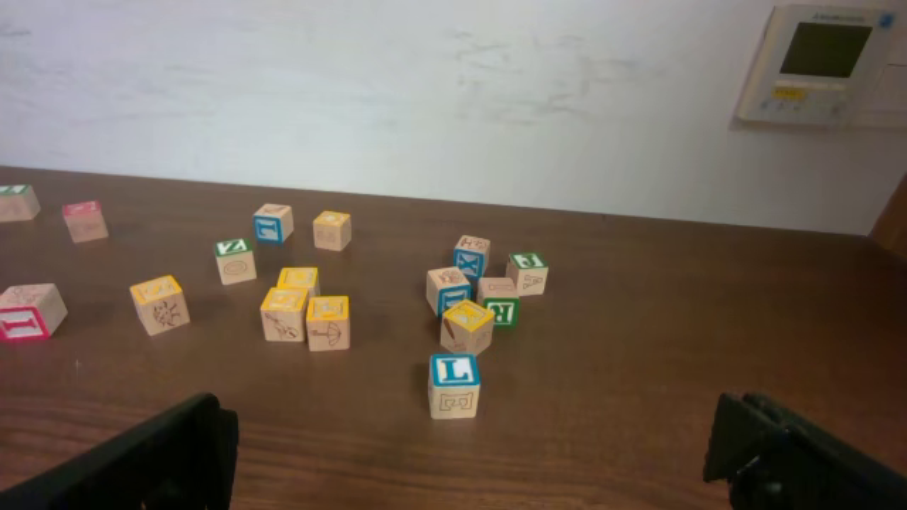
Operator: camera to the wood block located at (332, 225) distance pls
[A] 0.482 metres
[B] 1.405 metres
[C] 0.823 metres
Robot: A
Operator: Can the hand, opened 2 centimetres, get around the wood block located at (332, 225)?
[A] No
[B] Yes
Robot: A
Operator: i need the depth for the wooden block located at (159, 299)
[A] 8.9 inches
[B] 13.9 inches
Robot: B
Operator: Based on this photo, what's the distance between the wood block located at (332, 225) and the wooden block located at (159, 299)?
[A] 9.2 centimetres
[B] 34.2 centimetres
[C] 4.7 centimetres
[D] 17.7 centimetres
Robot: D
